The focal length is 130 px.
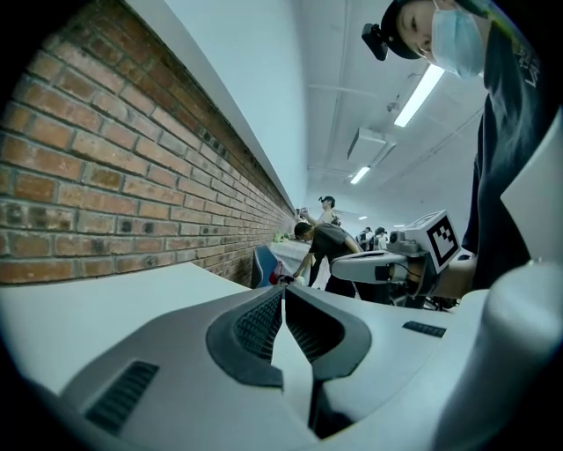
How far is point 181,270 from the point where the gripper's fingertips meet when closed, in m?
0.539

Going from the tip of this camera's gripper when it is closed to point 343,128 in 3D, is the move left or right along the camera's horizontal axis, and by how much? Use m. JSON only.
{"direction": "right", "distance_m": 1.289}

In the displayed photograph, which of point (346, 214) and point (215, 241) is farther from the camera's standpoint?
point (346, 214)

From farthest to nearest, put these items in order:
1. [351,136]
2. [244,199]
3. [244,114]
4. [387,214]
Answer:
1. [387,214]
2. [351,136]
3. [244,199]
4. [244,114]

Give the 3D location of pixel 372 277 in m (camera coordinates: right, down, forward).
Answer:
(0.121, 0.077, 0.149)

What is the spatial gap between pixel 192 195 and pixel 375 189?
543.9 cm

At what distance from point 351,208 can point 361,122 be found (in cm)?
308.9

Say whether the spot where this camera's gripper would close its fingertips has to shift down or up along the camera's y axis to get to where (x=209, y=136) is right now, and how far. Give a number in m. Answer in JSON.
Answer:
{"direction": "up", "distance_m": 0.436}

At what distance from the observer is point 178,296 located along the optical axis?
0.295 m

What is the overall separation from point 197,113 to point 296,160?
5.542 feet

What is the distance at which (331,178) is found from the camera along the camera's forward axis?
4.345 metres

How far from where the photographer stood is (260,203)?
1306mm

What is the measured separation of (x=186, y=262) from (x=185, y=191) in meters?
0.316

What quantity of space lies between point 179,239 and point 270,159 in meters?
0.747

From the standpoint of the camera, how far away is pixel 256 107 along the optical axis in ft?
1.792

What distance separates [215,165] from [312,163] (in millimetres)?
3877

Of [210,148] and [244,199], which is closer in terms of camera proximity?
[210,148]

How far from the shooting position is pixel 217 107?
0.433 meters

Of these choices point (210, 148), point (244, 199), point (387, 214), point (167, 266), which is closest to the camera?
point (167, 266)

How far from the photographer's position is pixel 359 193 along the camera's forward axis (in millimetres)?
4429

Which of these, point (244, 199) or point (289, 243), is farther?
point (289, 243)

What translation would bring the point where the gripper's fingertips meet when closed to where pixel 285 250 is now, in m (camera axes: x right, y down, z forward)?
(0.051, 0.407, 1.852)

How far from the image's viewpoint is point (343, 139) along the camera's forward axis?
2653mm

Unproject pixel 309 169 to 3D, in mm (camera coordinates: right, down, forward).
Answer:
(887, -1614, 4073)

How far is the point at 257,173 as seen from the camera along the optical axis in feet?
3.545

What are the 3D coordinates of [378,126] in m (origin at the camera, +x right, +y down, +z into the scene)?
(1.905, -1.834, 1.945)

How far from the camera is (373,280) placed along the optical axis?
0.484 feet
